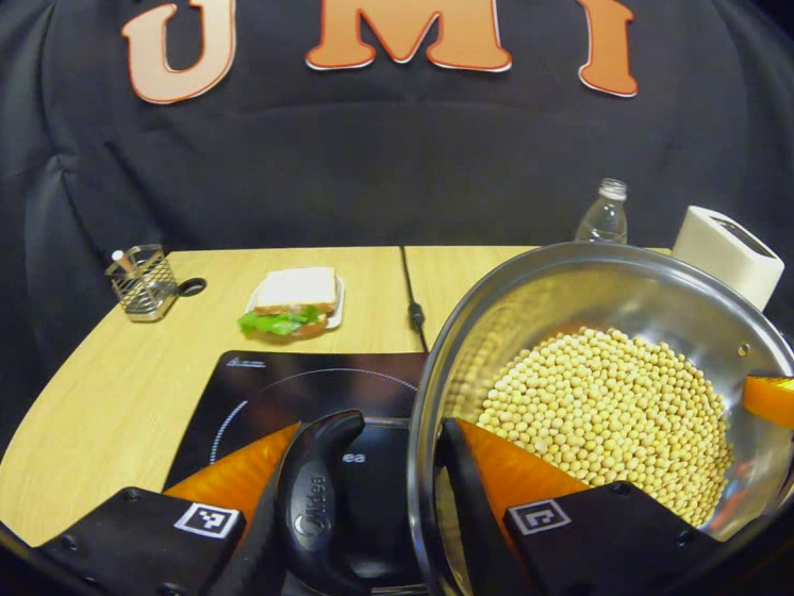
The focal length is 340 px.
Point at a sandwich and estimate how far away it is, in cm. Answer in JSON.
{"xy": [295, 305], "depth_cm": 41.0}
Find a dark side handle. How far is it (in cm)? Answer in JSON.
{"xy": [309, 495], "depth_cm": 8.4}
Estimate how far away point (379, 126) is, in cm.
51.6
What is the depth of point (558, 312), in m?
0.204
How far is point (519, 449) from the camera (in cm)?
10.3
